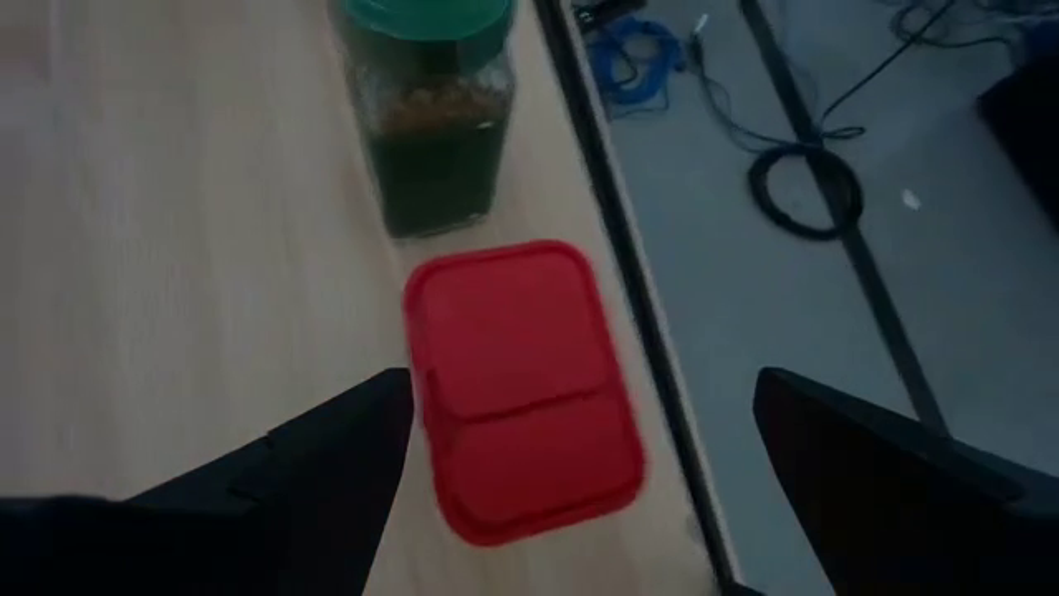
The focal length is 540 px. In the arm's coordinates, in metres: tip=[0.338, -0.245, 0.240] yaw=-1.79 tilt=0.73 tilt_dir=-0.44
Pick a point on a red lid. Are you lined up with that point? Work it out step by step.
Red lid: at (527, 414)
Going straight down, the gripper lands at: (566, 404)
Error right in the picture ≈ -0.009 m
Error up in the picture ≈ -0.002 m
Picture right, in the arm's axes = (cos(yaw), sin(yaw)) = (cos(-1.79), sin(-1.79)) = (-0.217, -0.976)
Picture up, in the arm's axes = (-sin(yaw), cos(yaw)) = (0.976, -0.217)
Move = error right · picture right + error up · picture up = -0.009 · (-0.217, -0.976) + (-0.002) · (0.976, -0.217) = (0.000, 0.009) m
Goal = tip + move = (0.338, -0.245) + (0.000, 0.009) = (0.338, -0.236) m
Length of the move = √(0.000² + 0.009²) = 0.009 m
Lined up (within 0.02 m)? 0.009 < 0.02, so yes
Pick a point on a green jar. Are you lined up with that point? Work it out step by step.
Green jar: at (427, 67)
Going straight down, the gripper lands at: (566, 404)
Error right in the picture ≈ -0.036 m
Error up in the picture ≈ 0.074 m
Picture right, in the arm's axes = (cos(yaw), sin(yaw)) = (cos(-1.79), sin(-1.79)) = (-0.217, -0.976)
Picture up, in the arm's axes = (-sin(yaw), cos(yaw)) = (0.976, -0.217)
Move = error right · picture right + error up · picture up = -0.036 · (-0.217, -0.976) + 0.074 · (0.976, -0.217) = (0.080, 0.019) m
Goal = tip + move = (0.338, -0.245) + (0.080, 0.019) = (0.418, -0.226) m
Length of the move = √(0.080² + 0.019²) = 0.082 m
Lined up (within 0.02 m)? 0.082 ≥ 0.02, so no
